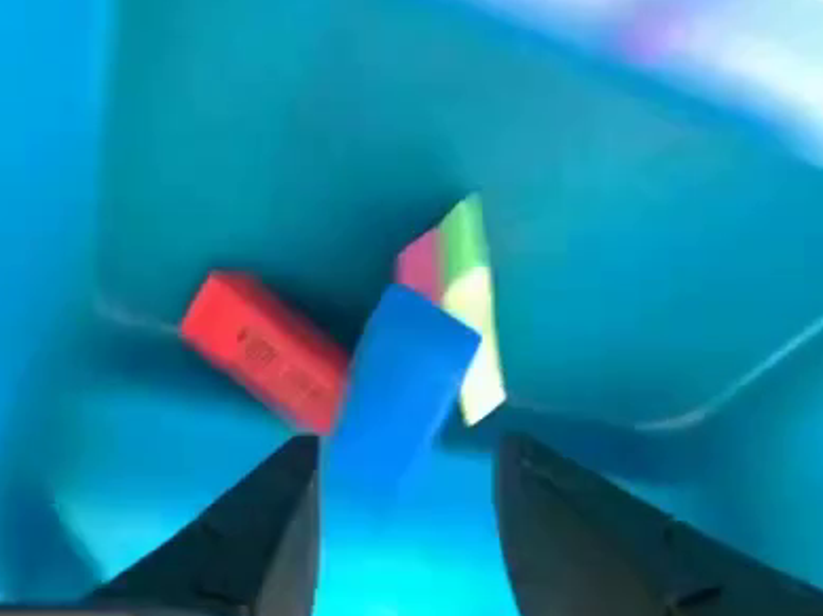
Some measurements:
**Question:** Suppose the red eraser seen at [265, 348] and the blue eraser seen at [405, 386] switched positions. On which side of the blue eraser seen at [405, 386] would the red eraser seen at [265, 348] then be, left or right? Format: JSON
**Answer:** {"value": "right"}

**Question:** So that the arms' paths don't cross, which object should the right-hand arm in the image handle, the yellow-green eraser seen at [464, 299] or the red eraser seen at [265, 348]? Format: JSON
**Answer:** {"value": "the yellow-green eraser"}

